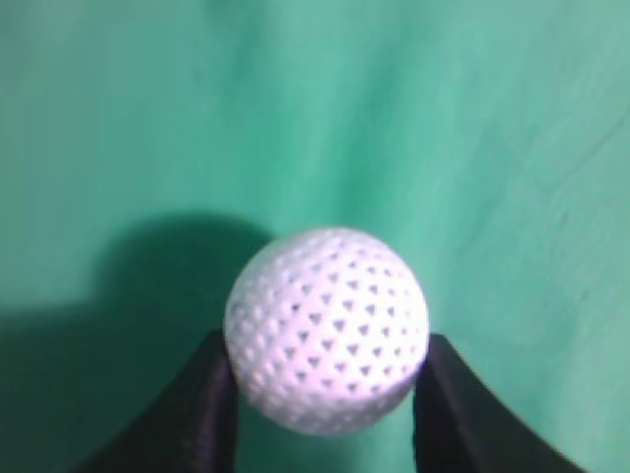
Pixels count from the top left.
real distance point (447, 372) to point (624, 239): 8.9 centimeters
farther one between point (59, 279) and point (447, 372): point (59, 279)
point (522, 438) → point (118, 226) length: 12.0 centimeters
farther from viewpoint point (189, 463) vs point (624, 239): point (624, 239)
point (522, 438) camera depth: 8.0 centimeters
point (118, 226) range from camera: 16.2 centimeters
